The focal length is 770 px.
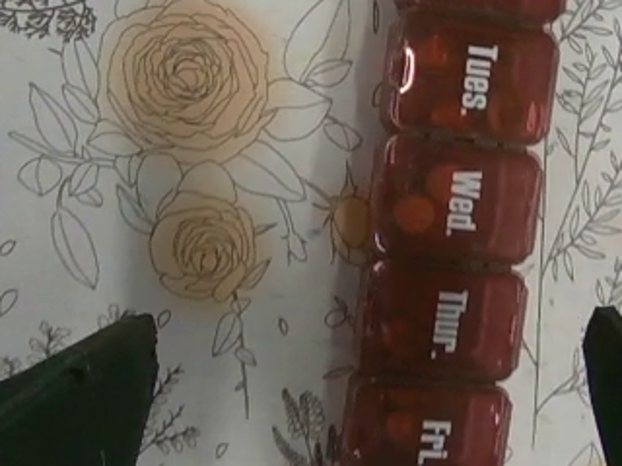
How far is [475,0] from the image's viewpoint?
0.170 meters

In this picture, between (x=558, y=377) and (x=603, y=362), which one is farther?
(x=558, y=377)

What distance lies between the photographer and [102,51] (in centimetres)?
18.5

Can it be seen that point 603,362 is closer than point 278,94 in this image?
Yes

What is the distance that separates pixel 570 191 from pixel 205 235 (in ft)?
0.319

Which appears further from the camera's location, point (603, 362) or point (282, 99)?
point (282, 99)

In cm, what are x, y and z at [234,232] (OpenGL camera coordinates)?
(-1.9, 0.0, -19.3)

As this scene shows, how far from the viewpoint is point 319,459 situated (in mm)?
202

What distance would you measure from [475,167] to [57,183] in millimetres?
99

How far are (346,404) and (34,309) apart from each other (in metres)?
0.079

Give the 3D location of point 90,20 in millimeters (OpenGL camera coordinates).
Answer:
(-51, 50, -184)

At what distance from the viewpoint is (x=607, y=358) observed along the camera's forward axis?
13.1cm

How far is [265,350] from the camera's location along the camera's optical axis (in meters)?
0.197

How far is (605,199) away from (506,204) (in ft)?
0.146

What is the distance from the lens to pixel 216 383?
0.197 meters

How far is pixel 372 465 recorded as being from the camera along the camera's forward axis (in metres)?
0.178

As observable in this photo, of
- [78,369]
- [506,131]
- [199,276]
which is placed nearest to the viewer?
[78,369]

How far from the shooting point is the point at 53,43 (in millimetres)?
184

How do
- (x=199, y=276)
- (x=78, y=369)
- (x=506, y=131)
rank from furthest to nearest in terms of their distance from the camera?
(x=199, y=276)
(x=506, y=131)
(x=78, y=369)

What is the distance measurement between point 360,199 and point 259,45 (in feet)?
0.149

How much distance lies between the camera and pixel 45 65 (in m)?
0.184

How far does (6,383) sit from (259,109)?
0.101 metres

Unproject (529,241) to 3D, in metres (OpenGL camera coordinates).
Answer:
(0.052, -0.002, -0.178)
